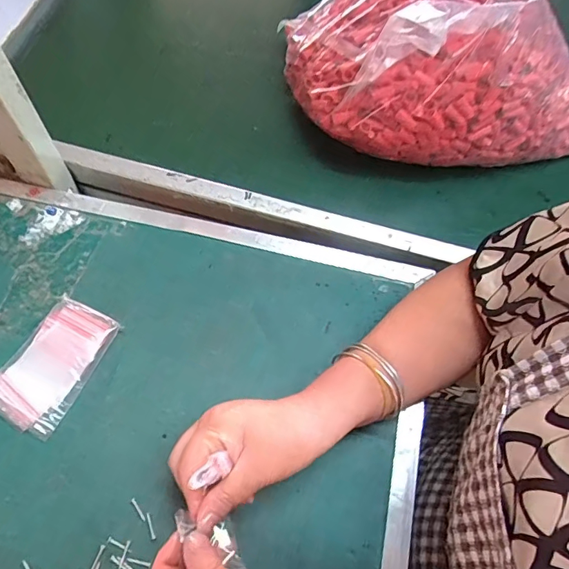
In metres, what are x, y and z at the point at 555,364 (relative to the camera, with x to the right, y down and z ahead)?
(0.154, 0.046, 0.270)

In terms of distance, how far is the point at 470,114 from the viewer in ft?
1.475

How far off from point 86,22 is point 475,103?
59.9cm

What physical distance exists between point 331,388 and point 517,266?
0.553 ft

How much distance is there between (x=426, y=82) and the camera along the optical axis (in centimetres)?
44.6

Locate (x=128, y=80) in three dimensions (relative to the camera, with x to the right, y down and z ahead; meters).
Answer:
(-0.229, -0.298, 0.664)

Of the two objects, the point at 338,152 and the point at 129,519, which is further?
the point at 338,152

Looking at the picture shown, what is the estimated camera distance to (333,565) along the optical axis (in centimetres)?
35.6

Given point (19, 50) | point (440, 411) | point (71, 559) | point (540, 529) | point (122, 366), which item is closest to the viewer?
point (540, 529)

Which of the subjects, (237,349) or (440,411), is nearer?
(237,349)

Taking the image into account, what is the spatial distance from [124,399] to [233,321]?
0.398 feet

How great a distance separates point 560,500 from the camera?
0.235 meters

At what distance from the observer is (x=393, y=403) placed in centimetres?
36.3

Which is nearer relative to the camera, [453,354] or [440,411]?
[453,354]

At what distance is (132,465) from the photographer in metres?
0.372

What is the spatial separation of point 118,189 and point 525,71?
17.13 inches

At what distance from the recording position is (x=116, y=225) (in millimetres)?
484

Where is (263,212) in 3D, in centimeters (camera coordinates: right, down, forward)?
(-2.3, -7.6, 48.7)

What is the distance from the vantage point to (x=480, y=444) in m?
0.299

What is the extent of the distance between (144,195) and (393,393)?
1.142 feet

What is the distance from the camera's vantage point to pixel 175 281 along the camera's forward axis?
451 mm

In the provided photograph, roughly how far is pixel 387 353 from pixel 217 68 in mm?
418

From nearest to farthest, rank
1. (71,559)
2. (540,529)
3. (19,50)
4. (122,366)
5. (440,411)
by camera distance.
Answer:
(540,529)
(71,559)
(122,366)
(440,411)
(19,50)
